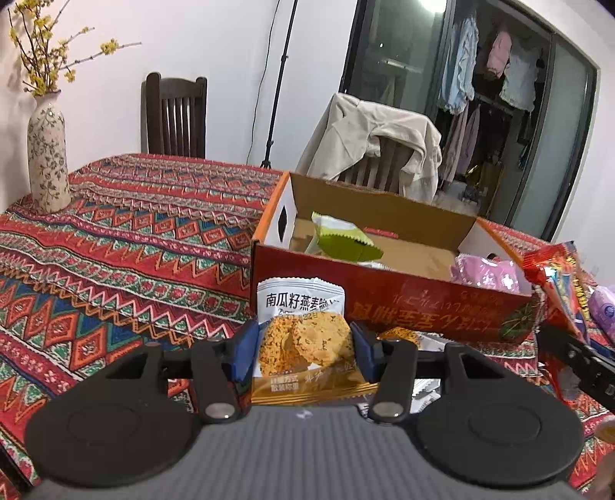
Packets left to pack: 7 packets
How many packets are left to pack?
7 packets
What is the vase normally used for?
It is used for holding and displaying flowers or branches.
Say which is nearer to the lens: the crinkly oat-crisp packet at pixel (304, 339) or point (324, 109). Answer in a sentence.
From the camera's viewpoint, the closer of the crinkly oat-crisp packet at pixel (304, 339) and point (324, 109) is the crinkly oat-crisp packet at pixel (304, 339).
what is distance of point (394, 316) to the camera
Report lengths in m. A rough figure will do. Answer in a sentence.
The depth of point (394, 316) is 0.25 m.
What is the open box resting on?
It is resting on a table covered with a red patterned cloth.
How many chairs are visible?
There are two chairs visible.
